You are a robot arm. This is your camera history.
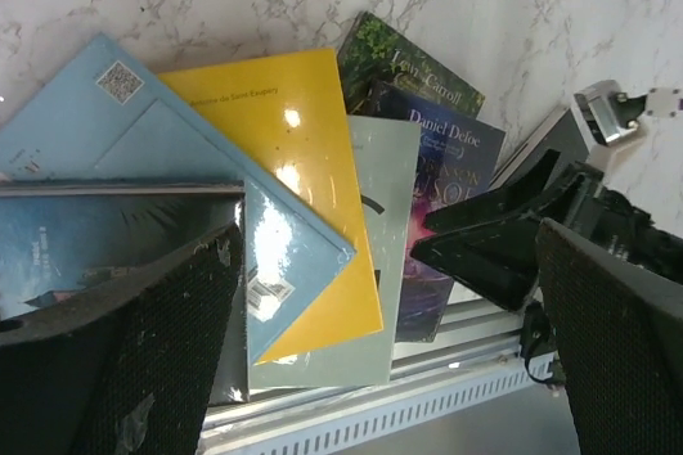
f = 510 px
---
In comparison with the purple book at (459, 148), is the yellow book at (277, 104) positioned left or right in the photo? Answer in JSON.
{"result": "left"}
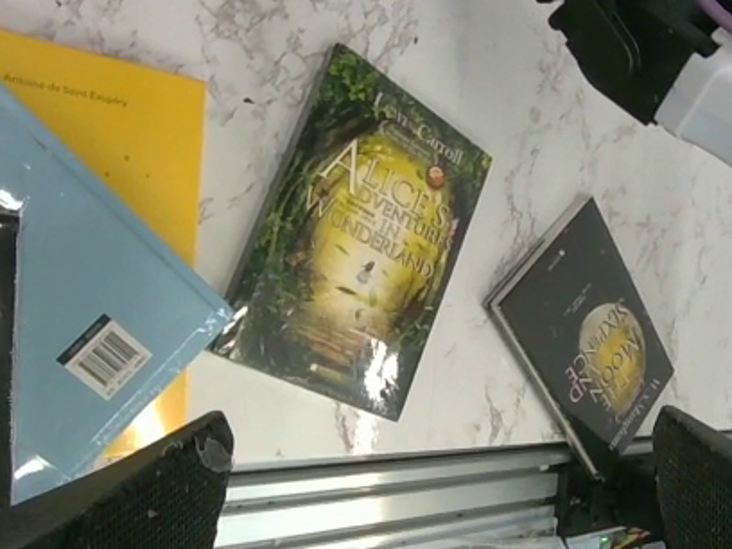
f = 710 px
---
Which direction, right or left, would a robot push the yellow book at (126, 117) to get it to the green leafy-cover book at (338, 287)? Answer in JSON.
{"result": "right"}
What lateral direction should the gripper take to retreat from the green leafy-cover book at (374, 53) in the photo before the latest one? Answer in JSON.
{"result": "right"}
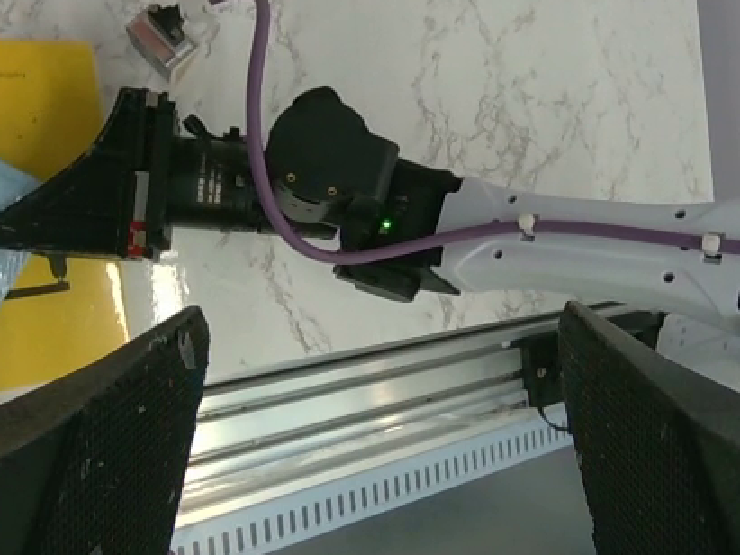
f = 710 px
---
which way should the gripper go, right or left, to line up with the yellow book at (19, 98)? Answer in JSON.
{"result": "left"}
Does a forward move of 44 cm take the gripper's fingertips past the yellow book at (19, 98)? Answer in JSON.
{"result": true}
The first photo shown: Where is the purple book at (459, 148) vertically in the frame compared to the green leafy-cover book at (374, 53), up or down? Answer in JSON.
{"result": "down"}
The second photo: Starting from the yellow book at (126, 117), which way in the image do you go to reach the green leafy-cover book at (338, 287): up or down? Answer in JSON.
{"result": "down"}
